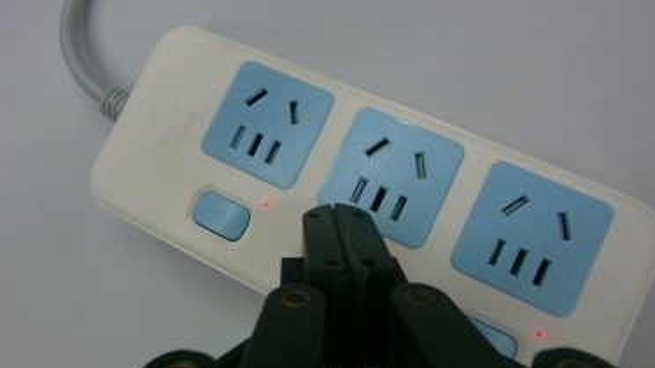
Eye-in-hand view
> Vertically in the image, from the power strip to the blue switch: up or down?
down
> Right or left: which way would the blue switch need to move to be horizontally centred in the frame?
right
> Which way must the power strip move to be centred horizontally in the photo, right or left?
right
